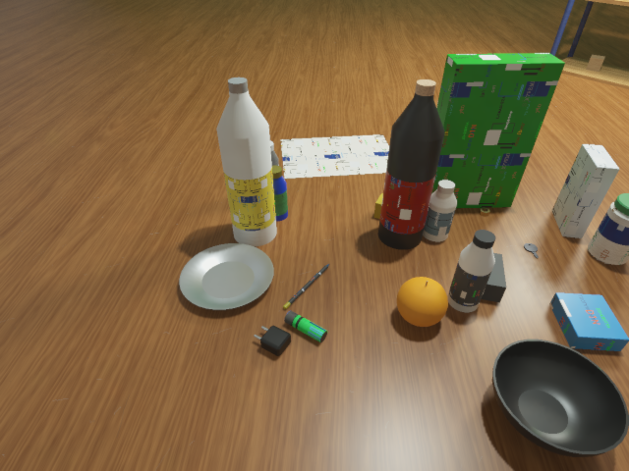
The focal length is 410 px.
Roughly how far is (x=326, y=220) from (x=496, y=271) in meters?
0.348

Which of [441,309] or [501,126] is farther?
[501,126]

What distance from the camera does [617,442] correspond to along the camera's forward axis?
46.6 cm

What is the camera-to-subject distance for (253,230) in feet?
2.574

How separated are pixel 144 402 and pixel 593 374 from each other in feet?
1.987

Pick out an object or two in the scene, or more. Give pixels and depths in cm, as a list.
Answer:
- bowl [559, 398]: 56.1 cm
- bottle [247, 167]: 69.7 cm
- plate [226, 276]: 74.3 cm

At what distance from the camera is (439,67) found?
1.666 meters

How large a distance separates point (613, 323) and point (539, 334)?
10.8 centimetres

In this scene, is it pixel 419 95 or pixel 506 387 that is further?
pixel 419 95

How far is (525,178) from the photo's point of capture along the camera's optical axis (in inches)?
39.78

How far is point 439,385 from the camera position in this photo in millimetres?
582

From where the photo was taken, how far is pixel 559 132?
1.204 meters

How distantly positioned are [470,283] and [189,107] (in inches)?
42.63

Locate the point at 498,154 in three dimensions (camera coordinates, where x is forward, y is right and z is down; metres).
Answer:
(0.828, 0.372, -0.164)

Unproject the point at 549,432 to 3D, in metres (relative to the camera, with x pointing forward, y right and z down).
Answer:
(0.527, 0.303, 0.253)

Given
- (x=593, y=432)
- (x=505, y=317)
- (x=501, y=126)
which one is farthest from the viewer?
(x=501, y=126)

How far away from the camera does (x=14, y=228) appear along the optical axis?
0.856 metres

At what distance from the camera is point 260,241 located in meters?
0.807
